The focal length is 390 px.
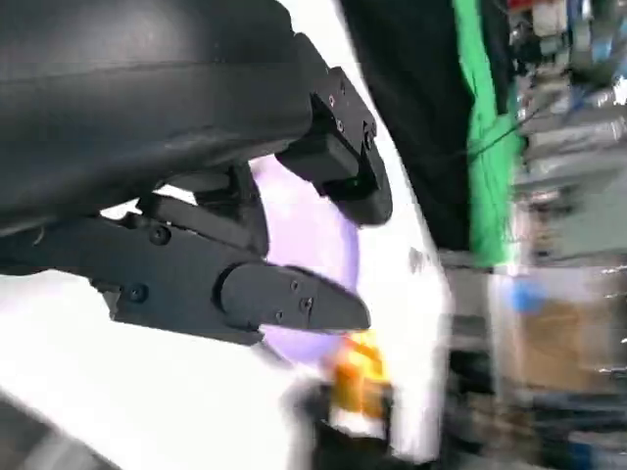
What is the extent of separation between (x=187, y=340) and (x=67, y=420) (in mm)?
80

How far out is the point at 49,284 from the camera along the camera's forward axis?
0.623ft

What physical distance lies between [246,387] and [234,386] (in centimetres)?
1.3

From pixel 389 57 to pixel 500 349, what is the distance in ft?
3.081

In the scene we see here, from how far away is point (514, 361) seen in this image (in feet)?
4.219

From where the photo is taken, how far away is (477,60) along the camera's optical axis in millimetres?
795

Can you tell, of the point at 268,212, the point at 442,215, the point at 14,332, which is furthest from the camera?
the point at 442,215

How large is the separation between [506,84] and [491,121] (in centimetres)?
24.8

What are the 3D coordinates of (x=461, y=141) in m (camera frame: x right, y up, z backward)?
(0.314, 0.210, -0.846)

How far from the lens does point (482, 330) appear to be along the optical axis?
126.5 cm

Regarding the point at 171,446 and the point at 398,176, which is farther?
the point at 398,176

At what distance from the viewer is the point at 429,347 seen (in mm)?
735

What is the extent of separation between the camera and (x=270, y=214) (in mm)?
337

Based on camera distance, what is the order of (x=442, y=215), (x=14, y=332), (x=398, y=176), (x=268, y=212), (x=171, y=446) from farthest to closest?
(x=442, y=215) → (x=398, y=176) → (x=268, y=212) → (x=171, y=446) → (x=14, y=332)

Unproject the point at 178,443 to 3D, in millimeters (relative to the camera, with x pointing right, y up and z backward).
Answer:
(-91, -135, -249)

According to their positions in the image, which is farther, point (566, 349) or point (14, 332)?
point (566, 349)

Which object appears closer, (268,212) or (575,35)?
(268,212)

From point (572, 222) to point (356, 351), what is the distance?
47.94 inches

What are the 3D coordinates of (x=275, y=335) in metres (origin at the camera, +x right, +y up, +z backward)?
(-0.036, -0.084, -0.326)

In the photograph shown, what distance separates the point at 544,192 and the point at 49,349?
5.161ft

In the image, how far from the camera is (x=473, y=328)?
4.183ft

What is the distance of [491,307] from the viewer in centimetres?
110.8

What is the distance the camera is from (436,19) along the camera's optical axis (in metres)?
0.683
